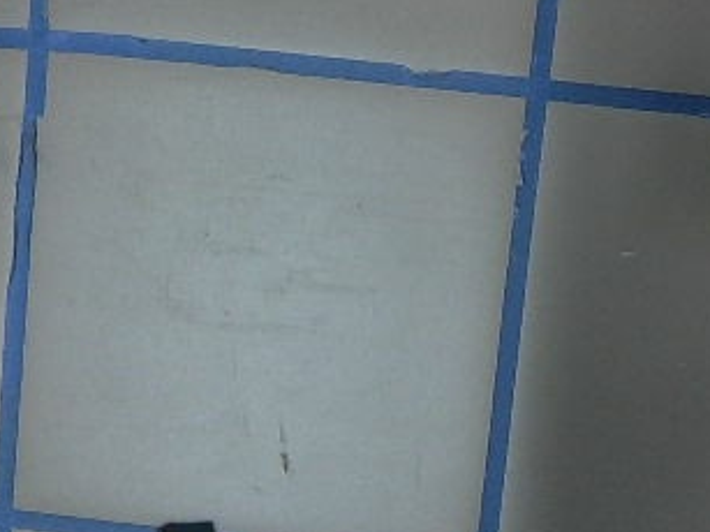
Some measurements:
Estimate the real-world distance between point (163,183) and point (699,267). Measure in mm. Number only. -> 258
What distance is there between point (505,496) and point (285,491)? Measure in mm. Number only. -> 108
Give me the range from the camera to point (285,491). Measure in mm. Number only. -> 554
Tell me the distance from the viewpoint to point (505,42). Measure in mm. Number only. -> 488
